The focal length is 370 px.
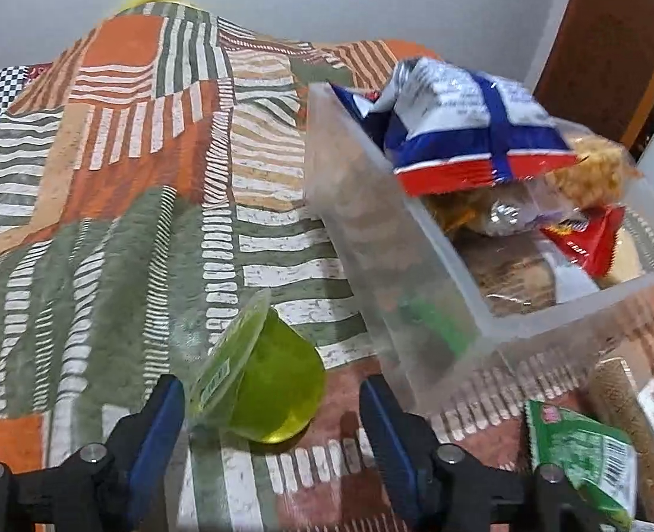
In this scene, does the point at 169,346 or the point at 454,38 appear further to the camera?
the point at 454,38

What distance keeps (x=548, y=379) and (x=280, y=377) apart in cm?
13.6

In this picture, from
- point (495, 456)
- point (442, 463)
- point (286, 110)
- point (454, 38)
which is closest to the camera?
point (442, 463)

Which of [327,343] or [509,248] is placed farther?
[327,343]

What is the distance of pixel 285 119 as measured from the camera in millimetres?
359

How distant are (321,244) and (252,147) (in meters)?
0.139

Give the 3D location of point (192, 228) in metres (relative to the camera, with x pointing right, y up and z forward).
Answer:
(-0.072, 0.021, 0.188)

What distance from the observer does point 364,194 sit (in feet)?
0.453

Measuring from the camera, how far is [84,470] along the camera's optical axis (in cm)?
5.7

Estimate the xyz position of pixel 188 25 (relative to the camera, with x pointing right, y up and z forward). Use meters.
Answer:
(-0.222, 0.426, 0.504)

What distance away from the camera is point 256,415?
0.367 ft

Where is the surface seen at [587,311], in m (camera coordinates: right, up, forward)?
(0.081, -0.012, 0.091)

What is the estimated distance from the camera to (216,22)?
571 mm

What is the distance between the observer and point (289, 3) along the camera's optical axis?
1.174m

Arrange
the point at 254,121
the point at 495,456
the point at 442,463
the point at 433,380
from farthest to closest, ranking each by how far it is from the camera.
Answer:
1. the point at 254,121
2. the point at 495,456
3. the point at 433,380
4. the point at 442,463

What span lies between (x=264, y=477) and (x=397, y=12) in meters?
1.766

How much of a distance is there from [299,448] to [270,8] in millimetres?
1510

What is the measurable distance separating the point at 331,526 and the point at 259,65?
0.476 m

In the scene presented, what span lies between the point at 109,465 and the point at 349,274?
0.433 ft

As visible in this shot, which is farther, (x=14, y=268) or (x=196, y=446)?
(x=14, y=268)

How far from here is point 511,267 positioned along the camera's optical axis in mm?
131

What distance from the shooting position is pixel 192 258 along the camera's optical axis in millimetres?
176

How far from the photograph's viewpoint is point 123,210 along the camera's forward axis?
7.12 inches
